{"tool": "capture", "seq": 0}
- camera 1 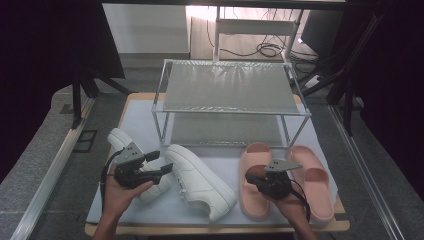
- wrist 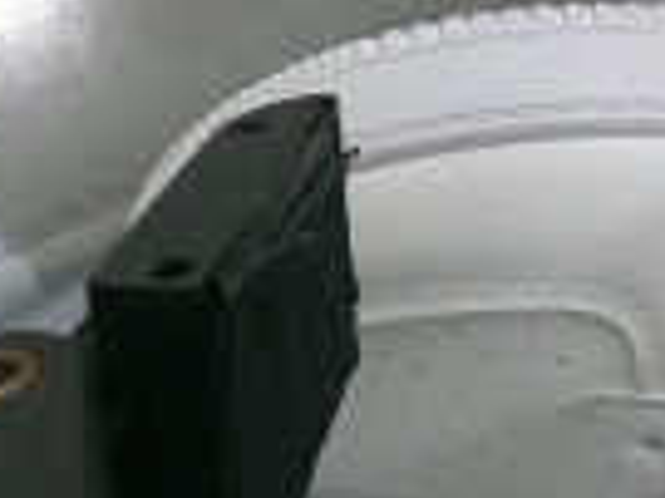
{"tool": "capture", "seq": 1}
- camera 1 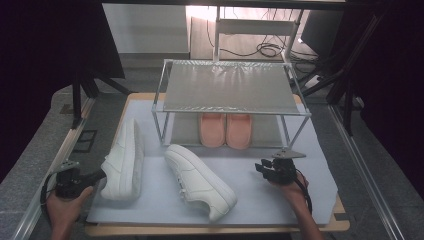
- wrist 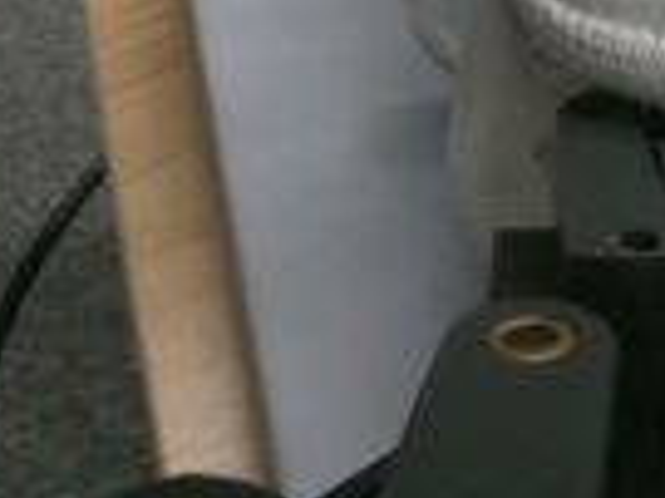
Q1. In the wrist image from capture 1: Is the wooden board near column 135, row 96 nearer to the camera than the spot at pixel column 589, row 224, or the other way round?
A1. spot at pixel column 589, row 224

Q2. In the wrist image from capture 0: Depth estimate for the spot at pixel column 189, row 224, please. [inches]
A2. 3.4

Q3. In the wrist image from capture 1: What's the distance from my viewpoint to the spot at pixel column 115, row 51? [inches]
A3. 7.4

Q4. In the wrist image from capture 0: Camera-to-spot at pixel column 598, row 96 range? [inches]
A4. 6.7

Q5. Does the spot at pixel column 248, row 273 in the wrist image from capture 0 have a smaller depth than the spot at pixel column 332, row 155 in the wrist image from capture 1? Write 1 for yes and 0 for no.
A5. 1

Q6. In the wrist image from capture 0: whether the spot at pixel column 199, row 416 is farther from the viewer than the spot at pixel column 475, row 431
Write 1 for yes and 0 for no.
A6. 0

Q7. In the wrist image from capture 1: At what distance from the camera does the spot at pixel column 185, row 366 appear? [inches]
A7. 6.3

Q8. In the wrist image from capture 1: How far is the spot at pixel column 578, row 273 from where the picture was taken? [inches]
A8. 3.2

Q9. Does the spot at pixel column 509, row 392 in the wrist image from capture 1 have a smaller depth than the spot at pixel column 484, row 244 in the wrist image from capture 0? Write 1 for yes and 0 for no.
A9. 1

